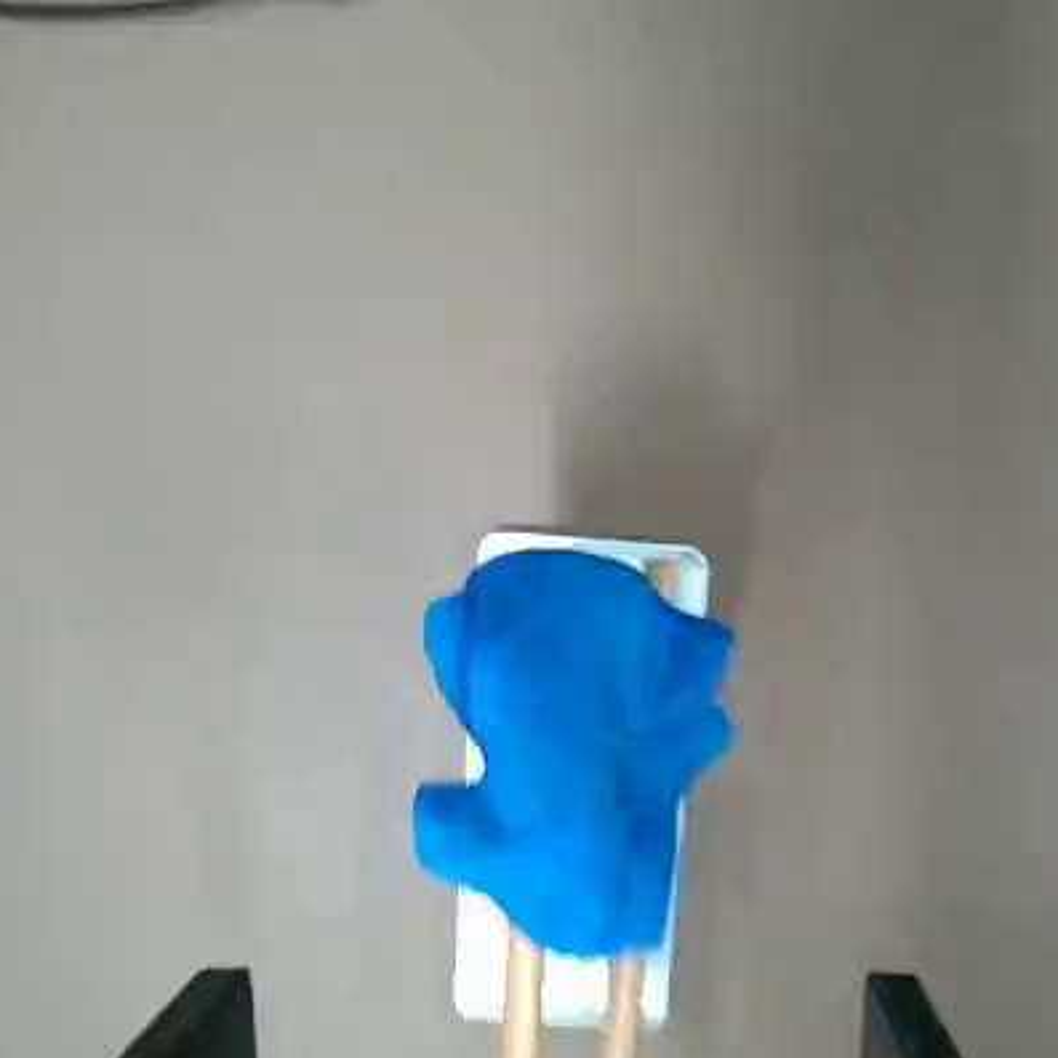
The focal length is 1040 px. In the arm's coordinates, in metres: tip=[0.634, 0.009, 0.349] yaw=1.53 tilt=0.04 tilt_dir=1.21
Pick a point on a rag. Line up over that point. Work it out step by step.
Rag: at (571, 734)
Going straight down, the gripper lands at: (584, 741)
Offset right in the picture ≈ -0.004 m
Offset up in the picture ≈ 0.002 m
Picture right, in the arm's axes = (cos(yaw), sin(yaw)) = (cos(1.53), sin(1.53)) = (0.041, 0.999)
Picture up, in the arm's axes = (-sin(yaw), cos(yaw)) = (-0.999, 0.041)
Move = offset right × picture right + offset up × picture up = -0.004 × (0.041, 0.999) + 0.002 × (-0.999, 0.041) = (-0.002, -0.004) m
New position = tip + move = (0.634, 0.009) + (-0.002, -0.004) = (0.632, 0.005) m
Distance to move = √((-0.002)² + (-0.004)²) = 0.004 m
Lined up before the move (within 0.02 m)? 0.004 < 0.02, so yes
